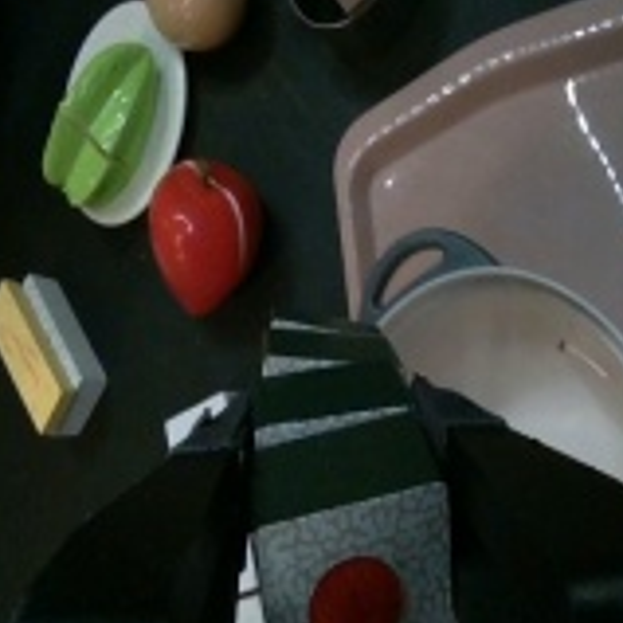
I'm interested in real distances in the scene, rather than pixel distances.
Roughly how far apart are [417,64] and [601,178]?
9.2cm

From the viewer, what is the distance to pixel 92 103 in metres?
0.345

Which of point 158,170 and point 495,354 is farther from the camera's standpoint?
point 158,170

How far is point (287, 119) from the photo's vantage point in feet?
1.061

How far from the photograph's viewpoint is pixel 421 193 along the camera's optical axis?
0.925 ft

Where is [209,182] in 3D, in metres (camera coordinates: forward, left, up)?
(0.298, 0.049, 0.046)

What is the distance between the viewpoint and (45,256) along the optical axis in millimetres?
411

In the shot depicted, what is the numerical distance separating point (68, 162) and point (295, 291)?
0.482ft

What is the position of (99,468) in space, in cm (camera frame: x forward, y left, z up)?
(36.9, 12.8, -7.1)

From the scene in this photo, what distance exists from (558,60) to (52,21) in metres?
0.338

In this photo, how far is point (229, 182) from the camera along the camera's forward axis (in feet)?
0.988

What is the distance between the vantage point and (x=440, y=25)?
0.939ft

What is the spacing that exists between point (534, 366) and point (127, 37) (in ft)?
0.919

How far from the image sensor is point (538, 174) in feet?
0.845

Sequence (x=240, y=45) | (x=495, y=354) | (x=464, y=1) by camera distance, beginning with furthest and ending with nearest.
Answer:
(x=240, y=45) > (x=464, y=1) > (x=495, y=354)

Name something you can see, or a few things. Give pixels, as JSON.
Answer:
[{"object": "pot", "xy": [570, 374]}]

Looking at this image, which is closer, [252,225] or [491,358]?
[491,358]

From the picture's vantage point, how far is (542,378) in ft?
0.754
